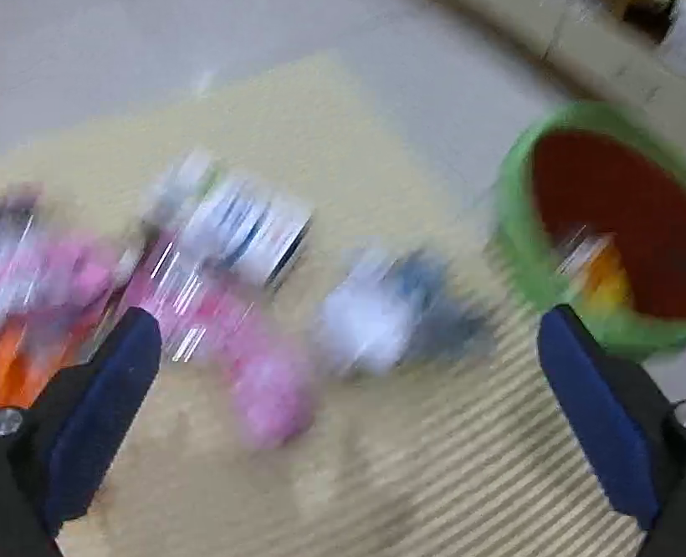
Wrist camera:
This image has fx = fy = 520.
<question>Give the depth of the pink wrappers at 238,357 relative to the camera.</question>
<answer>I'd estimate 295 mm.</answer>
<question>What is the depth value of the crumpled white wrapper at 381,315?</question>
<answer>It's about 307 mm away.</answer>
<question>Guess how far the spot at pixel 211,177 is from the lens.</question>
<answer>Around 357 mm.</answer>
<question>The spot at pixel 116,162 or the spot at pixel 337,505, which one's closer?</question>
<answer>The nearer one is the spot at pixel 337,505.</answer>
<question>The spot at pixel 665,448 vs the spot at pixel 88,316, which is nearer the lens?</question>
<answer>Going with the spot at pixel 665,448.</answer>
